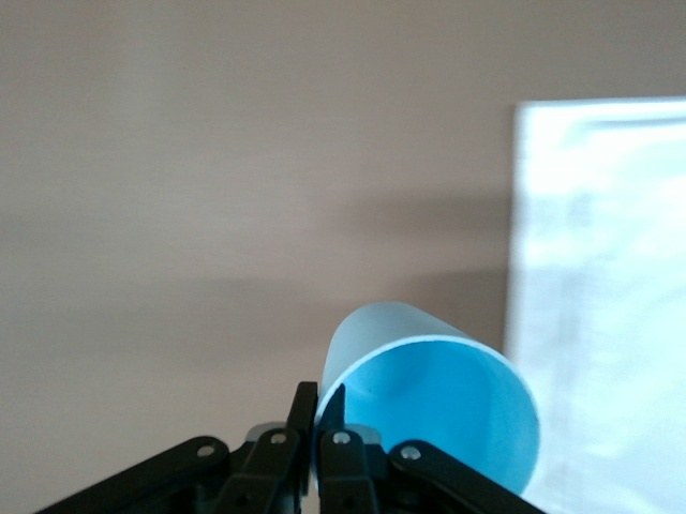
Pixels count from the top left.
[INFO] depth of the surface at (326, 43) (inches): 11.8
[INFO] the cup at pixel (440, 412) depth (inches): 8.0
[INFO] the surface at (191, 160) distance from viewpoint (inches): 12.4
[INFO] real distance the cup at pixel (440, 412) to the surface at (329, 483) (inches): 5.0
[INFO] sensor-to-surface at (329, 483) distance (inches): 3.6
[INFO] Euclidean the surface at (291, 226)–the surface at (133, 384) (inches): 7.3
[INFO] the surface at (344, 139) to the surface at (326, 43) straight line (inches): 2.8
